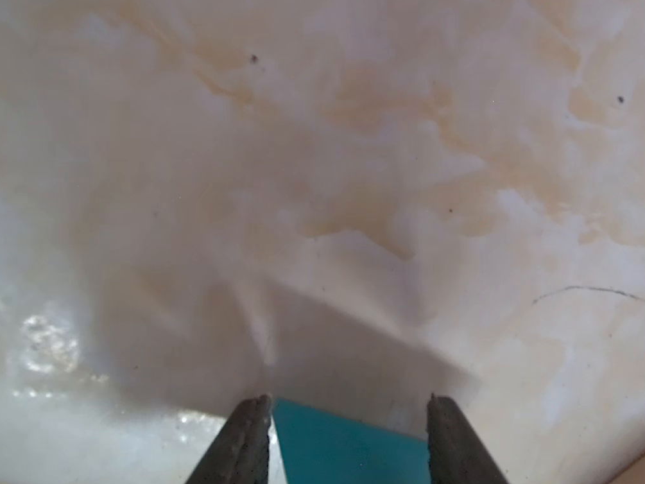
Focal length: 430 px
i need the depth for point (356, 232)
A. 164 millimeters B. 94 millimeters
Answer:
B
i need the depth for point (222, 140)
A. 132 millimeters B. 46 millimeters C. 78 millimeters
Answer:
C
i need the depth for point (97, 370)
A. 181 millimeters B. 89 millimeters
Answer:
B
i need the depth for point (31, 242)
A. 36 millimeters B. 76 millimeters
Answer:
B
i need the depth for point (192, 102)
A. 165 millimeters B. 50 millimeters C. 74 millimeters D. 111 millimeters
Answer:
C
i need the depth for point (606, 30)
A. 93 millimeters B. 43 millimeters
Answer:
A
